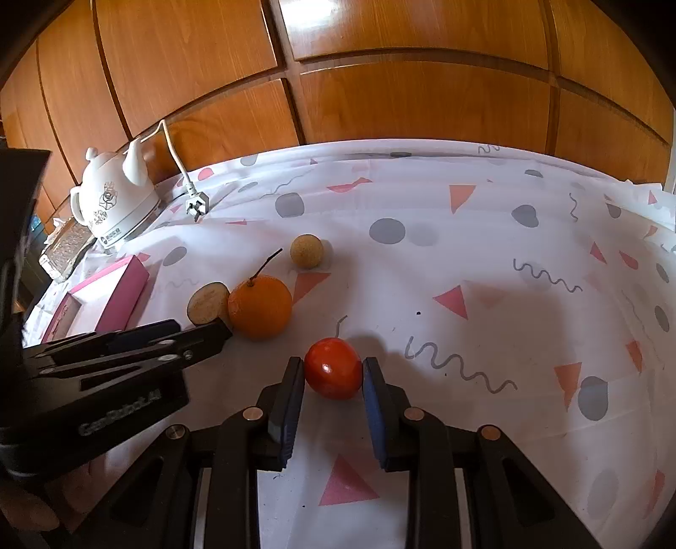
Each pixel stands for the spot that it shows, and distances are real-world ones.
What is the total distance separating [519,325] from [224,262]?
0.24 meters

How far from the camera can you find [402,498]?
85 mm

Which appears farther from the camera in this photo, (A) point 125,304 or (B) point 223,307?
(A) point 125,304

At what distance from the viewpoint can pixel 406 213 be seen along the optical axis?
0.717 feet

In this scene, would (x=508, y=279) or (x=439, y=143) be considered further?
(x=439, y=143)

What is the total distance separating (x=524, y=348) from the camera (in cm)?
12.0

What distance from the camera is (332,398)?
0.378 ft

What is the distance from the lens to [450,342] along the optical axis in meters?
0.14

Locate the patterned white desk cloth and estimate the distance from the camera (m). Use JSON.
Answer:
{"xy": [465, 236], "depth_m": 0.190}

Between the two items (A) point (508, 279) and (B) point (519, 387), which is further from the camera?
(A) point (508, 279)

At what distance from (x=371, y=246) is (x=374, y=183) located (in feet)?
0.22

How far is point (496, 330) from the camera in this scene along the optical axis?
0.438 feet

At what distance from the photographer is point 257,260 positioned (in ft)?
0.70

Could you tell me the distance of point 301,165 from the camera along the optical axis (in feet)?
1.10

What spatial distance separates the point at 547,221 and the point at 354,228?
0.19 m

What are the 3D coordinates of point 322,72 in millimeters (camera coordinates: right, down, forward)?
(-12, -300, 256)

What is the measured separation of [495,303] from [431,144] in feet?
0.82

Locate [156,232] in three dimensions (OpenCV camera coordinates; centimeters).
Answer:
(-22.3, -8.0, 27.1)

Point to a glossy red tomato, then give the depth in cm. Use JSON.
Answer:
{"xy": [334, 368], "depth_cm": 11.1}
